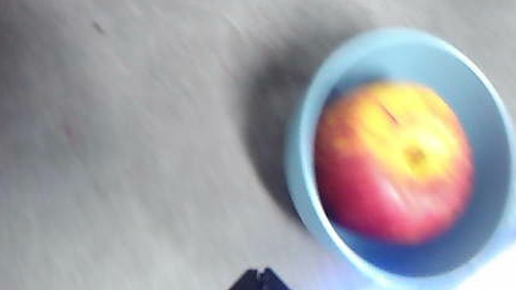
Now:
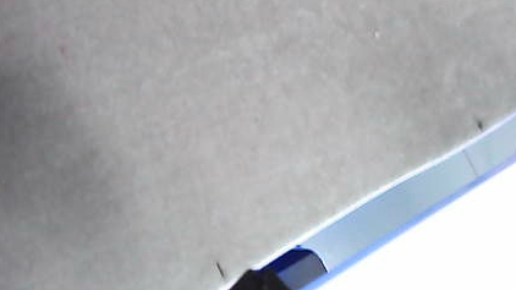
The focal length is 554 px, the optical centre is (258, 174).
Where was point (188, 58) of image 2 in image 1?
[213, 124]
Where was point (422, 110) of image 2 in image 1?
hidden
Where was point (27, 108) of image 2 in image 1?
[31, 204]
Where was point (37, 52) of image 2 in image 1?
[39, 134]
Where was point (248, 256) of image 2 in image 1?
out of view
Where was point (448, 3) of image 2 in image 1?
[498, 32]
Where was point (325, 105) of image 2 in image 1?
hidden
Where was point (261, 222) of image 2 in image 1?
out of view
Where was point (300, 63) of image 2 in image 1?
hidden
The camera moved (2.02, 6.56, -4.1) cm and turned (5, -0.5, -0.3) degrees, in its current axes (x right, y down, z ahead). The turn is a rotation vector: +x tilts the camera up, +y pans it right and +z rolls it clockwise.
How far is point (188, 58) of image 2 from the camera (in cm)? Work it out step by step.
In image 1: (213, 124)
Lens distortion: small
With the camera's turn undone = (213, 124) rotated by (-5, 0.5, 0.3) degrees = (218, 172)
Parallax in y = 172 − 58 = 114 px
Pixels from centre = 172 − 174 = -2 px
Depth = (focal length × move down − pixels from centre × move ahead) / parallax = (554 × 6.56 − (-2) × (-4.1)) / 114 = (3634.24 − 8.2) / 114 = 3626.04 / 114 = 31.8 cm
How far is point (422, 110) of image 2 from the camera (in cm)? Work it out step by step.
In image 1: hidden, so can't triangulate
Depth ≈ 37.6 cm
